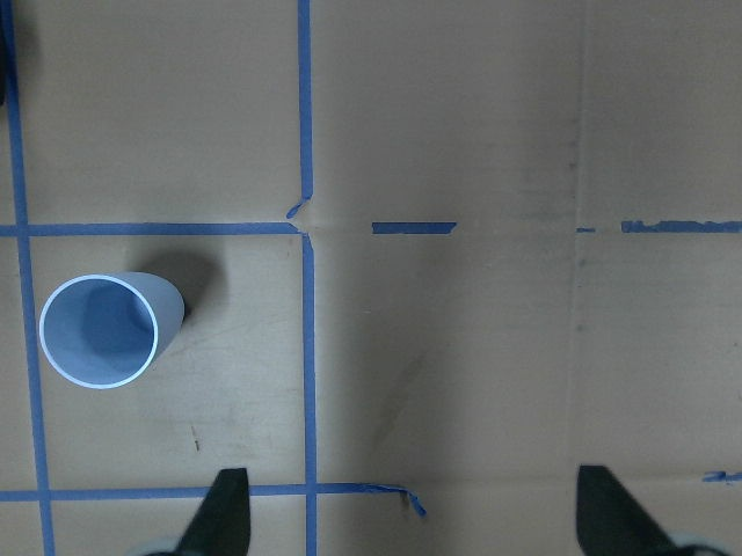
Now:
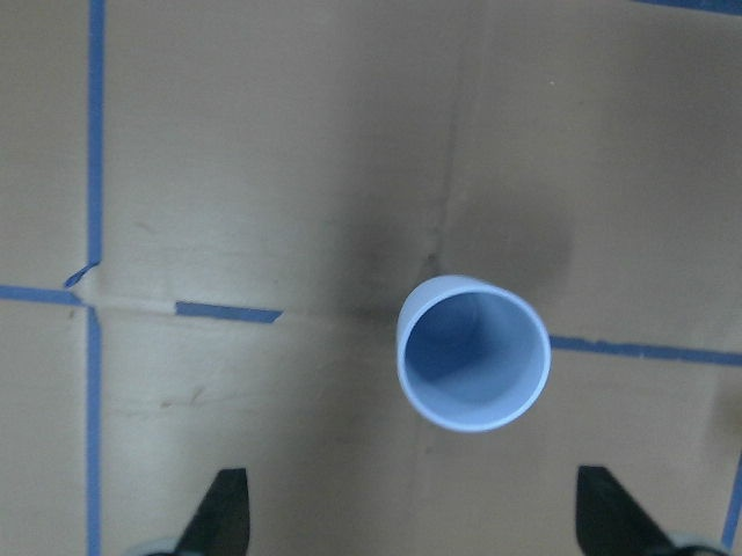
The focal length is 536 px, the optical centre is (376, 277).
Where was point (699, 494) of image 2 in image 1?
out of view
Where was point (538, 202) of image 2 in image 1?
[651, 113]
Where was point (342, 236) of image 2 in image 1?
[500, 156]
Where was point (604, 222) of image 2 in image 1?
[704, 125]
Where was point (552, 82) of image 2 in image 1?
[654, 18]
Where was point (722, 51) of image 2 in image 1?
out of view
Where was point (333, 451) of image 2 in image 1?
[503, 335]
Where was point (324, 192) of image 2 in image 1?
[484, 122]
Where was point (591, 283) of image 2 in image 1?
[699, 175]
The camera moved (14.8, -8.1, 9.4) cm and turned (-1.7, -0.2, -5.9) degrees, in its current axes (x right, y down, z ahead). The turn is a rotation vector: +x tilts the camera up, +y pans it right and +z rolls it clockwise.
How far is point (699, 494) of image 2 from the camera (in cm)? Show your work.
In image 1: out of view, so can't triangulate
Estimated depth ≈ 42.2 cm
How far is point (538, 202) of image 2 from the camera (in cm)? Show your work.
In image 1: (651, 113)
Lens distortion: small
Corrected for the turn = (651, 113) rotated by (1.7, 0.2, 5.9) degrees = (672, 125)
Disparity in x = 672 - 538 = 134 px
Pixels from centre = 672 - 376 = 296 px
Depth = (focal length * move right - pixels from centre * move ahead) / disparity = (536 * 14.8 - 296 * 9.4) / 134 = (7932.8 - 2782.4) / 134 = 5150.4 / 134 = 38.4 cm
